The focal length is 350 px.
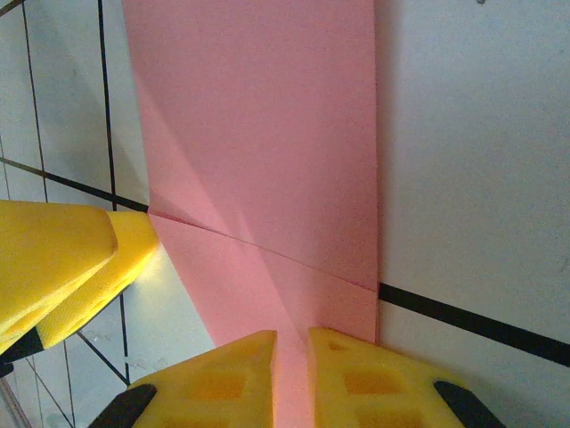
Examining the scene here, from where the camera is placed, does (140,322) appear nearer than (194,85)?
No

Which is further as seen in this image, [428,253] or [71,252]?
[71,252]

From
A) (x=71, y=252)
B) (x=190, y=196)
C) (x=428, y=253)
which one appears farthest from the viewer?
(x=190, y=196)

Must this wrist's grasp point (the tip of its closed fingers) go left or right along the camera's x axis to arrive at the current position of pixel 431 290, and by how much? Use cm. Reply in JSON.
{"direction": "right", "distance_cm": 2.8}

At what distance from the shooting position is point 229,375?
7.1cm

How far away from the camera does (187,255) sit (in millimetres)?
129

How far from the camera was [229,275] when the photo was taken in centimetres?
11.4

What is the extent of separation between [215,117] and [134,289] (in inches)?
3.84

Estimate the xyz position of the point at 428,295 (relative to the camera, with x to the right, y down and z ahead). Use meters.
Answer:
(0.030, 0.016, 0.072)

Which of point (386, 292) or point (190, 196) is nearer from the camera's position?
point (386, 292)

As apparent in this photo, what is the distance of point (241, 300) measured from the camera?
112 millimetres

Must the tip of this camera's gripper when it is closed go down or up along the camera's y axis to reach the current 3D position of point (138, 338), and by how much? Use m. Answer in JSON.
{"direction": "down", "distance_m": 0.024}

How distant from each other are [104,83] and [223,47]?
79 mm

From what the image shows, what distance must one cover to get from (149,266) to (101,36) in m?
0.098

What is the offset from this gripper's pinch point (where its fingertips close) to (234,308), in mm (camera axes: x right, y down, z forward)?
(-18, -5, 22)

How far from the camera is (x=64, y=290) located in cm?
9.0

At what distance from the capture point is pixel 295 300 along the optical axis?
0.096 meters

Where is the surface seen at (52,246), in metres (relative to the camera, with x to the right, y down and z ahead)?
(-0.059, 0.007, 0.089)

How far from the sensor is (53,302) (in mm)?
91

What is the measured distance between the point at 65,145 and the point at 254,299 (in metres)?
0.153

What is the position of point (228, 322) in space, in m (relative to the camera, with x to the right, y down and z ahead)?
(-0.019, 0.035, 0.118)

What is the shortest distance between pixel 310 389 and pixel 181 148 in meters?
0.086

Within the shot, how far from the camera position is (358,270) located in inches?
3.22

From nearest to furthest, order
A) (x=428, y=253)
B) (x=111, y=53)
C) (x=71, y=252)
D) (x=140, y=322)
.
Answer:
1. (x=428, y=253)
2. (x=71, y=252)
3. (x=111, y=53)
4. (x=140, y=322)

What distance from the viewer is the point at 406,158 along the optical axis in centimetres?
7.0

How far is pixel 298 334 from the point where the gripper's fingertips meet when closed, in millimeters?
5

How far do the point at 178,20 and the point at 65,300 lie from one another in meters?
0.110
